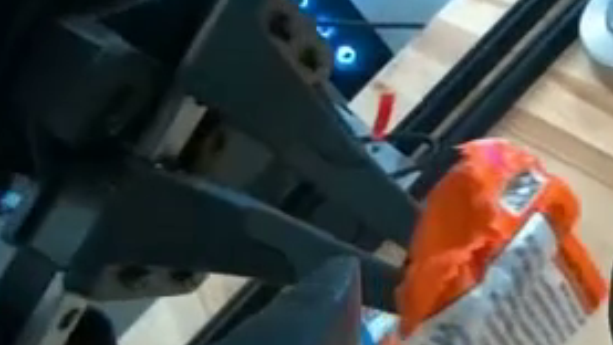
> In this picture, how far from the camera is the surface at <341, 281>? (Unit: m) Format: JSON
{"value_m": 0.097}
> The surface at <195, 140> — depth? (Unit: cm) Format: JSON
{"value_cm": 17.9}
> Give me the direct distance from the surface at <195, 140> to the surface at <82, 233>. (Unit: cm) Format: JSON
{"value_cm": 3.9}
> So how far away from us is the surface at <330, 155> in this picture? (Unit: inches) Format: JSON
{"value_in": 6.0}
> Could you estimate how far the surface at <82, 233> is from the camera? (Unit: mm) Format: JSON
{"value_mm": 149}
